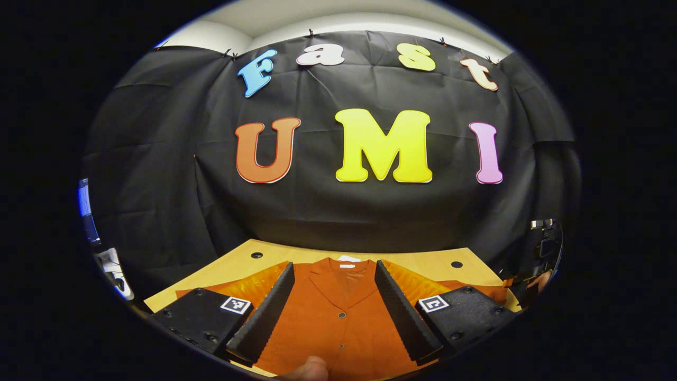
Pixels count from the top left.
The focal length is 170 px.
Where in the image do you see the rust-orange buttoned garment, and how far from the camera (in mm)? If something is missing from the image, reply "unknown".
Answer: (338, 317), 304 millimetres
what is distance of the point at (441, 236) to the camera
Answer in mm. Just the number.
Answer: 599
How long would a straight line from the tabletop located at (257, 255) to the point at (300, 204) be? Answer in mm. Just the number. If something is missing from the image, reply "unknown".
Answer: 342
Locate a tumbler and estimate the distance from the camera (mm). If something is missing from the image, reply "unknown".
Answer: unknown
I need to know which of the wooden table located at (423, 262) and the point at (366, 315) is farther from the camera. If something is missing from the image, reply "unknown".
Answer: wooden table located at (423, 262)
